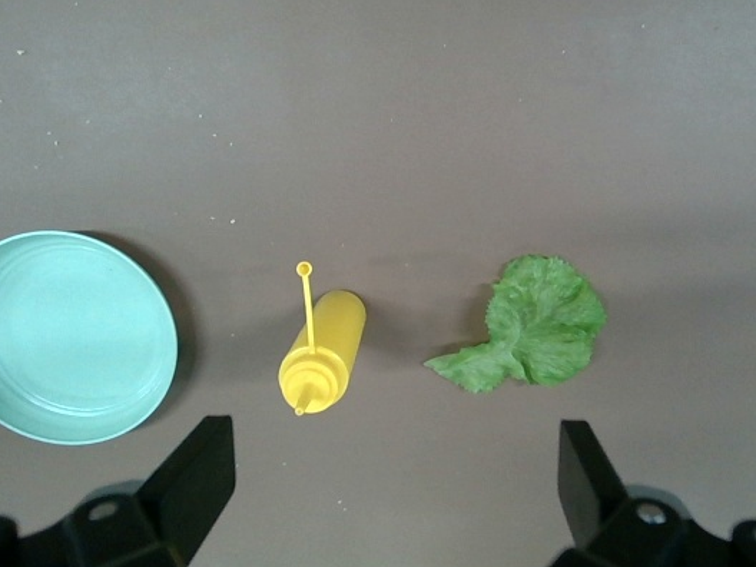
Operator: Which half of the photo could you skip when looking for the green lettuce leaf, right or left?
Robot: left
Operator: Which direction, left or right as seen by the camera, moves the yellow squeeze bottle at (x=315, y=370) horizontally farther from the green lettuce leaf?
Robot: left
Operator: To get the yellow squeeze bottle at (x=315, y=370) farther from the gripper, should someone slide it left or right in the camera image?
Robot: left
